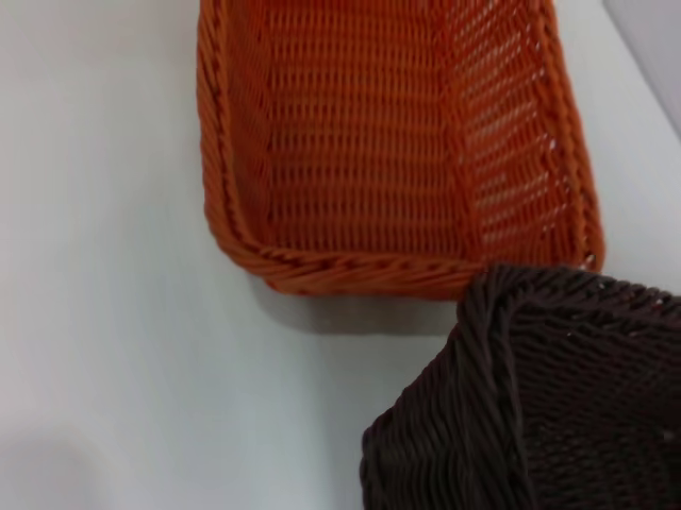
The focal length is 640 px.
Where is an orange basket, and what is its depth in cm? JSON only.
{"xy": [394, 149], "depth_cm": 41.4}
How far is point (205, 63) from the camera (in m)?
0.318
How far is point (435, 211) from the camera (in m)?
0.410
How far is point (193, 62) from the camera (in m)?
0.409
